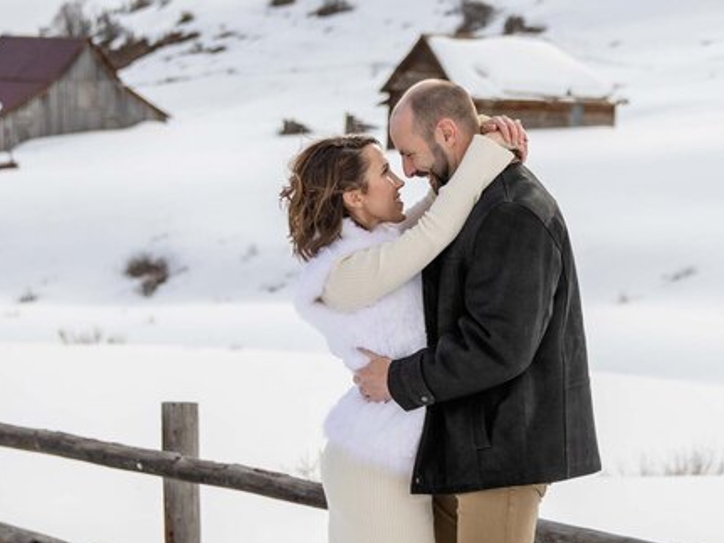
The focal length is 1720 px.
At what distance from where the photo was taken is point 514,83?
154 ft

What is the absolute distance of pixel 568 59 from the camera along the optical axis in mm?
48822

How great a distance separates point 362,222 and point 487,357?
57 cm

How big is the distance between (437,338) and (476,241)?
1.03ft

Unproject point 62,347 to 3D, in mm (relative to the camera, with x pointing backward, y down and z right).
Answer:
(-22260, 990, -3910)

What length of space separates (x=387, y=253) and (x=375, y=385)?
0.42 metres

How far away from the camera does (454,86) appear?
5.00 meters

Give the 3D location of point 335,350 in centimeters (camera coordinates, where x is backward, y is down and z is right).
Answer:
(-519, 24, -8)

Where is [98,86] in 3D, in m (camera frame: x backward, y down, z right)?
(-55.05, -5.99, -8.53)

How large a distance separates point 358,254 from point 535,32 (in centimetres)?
5838

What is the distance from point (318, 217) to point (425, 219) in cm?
33

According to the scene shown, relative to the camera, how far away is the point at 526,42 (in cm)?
4951

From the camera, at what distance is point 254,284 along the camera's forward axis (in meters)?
32.3

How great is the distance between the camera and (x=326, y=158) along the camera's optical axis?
5042 mm

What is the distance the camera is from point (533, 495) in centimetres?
513

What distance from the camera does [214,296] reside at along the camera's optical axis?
1262 inches

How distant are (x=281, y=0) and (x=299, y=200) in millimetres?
67310

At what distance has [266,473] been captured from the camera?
7358mm
